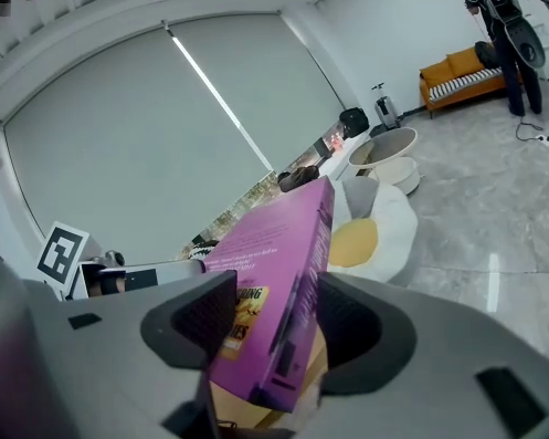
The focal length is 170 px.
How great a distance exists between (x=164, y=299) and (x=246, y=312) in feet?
0.21

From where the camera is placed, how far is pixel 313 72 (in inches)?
67.14

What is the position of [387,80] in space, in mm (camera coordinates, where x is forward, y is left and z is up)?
(1928, -1979, 2319)

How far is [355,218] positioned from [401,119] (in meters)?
2.65

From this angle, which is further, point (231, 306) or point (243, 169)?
point (243, 169)

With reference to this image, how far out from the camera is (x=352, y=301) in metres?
0.08

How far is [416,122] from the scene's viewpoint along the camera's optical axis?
1.88 metres

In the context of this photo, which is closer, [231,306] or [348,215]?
[231,306]

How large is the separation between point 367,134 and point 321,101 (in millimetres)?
781

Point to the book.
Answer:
(276, 257)

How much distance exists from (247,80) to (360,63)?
238.9 centimetres

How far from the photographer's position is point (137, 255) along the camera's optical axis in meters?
0.96

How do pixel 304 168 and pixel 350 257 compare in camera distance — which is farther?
pixel 304 168

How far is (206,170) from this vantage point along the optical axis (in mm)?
1159

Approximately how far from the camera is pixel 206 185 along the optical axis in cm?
116.8

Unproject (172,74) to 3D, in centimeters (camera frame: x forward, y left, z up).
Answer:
(91.9, 84.3, 113.2)

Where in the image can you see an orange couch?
[462, 71]

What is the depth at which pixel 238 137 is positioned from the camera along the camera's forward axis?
4.133 ft

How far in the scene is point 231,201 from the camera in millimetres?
1274
